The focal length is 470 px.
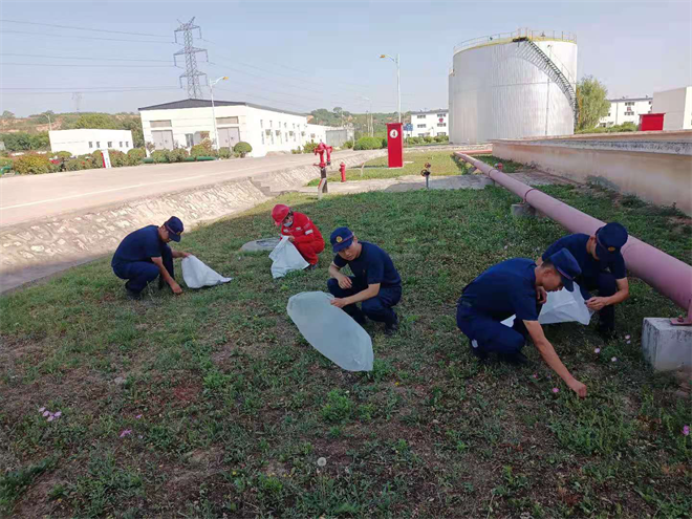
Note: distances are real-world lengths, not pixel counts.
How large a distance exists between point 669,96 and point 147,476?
5642 cm

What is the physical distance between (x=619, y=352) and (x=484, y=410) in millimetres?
1206

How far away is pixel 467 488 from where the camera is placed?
89.0 inches

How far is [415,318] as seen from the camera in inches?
165

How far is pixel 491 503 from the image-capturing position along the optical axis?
7.10 ft

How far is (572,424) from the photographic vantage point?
2629mm

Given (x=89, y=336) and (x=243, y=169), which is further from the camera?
(x=243, y=169)

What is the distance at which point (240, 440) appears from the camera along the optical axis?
2709 mm

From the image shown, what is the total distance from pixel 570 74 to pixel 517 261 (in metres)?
46.8

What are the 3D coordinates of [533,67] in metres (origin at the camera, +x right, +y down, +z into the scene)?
(16.57, -16.98, 41.31)

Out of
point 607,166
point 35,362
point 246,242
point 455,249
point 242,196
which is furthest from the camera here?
point 242,196

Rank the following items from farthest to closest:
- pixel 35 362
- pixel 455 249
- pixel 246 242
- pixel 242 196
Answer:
pixel 242 196 > pixel 246 242 > pixel 455 249 > pixel 35 362

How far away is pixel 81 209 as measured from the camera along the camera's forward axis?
930 centimetres

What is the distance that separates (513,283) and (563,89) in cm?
4504

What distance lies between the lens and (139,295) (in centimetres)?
545

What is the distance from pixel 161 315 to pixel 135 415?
1.89m

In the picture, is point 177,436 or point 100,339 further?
point 100,339

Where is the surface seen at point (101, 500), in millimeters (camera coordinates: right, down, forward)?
(-1213, 1195, 2312)

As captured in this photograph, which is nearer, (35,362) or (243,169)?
(35,362)

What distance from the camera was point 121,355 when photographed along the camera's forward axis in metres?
3.93

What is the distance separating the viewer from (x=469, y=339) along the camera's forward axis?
354cm

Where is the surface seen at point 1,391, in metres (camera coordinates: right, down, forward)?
(-2.56, 0.98, 3.47)

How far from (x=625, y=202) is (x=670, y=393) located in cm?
625
